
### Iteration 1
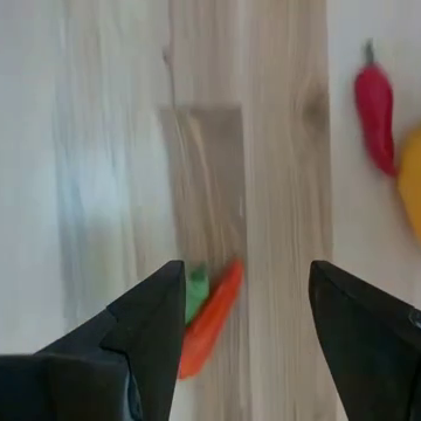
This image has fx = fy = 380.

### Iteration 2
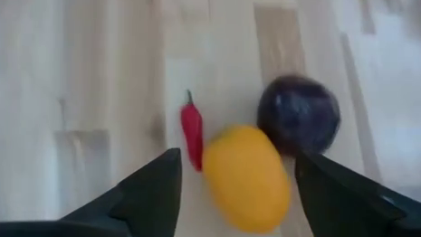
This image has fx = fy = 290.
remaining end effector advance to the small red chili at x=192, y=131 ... 115 mm.
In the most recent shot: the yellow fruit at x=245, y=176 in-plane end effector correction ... Right: 12 mm, down: 49 mm.
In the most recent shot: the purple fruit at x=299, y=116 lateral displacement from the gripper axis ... Right: 51 mm.
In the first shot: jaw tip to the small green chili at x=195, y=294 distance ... 65 mm.
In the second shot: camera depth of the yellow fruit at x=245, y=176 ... 191 mm.
